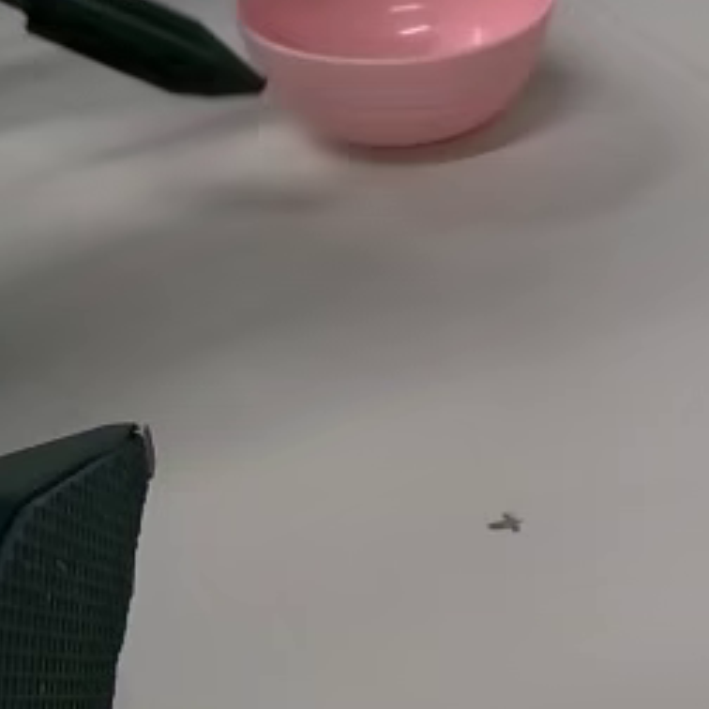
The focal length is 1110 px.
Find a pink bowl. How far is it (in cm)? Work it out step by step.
Position in the image: (392, 82)
Edges: (246, 40), (541, 40)
Size in the image = 541 - 246 = 295 px
Real size ≈ 11.1 cm
Depth = focal length × real size / size in the image = 1110 × 11.1 / 295 = 41.8 cm
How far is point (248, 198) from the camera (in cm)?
41.9
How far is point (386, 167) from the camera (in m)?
0.43
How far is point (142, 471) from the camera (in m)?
0.10
